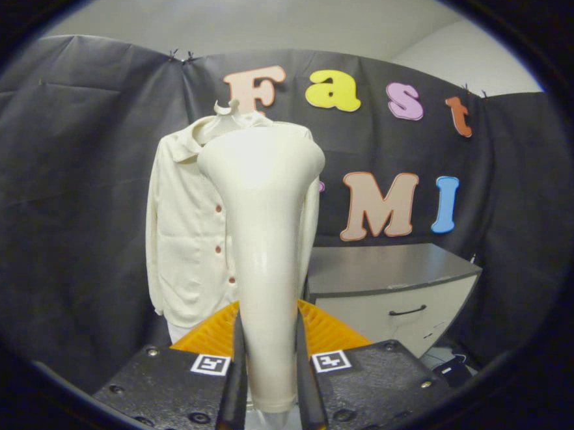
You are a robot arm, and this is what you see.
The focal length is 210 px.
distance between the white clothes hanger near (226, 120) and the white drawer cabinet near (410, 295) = 65.4 centimeters
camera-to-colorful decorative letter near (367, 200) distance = 78.1 centimeters
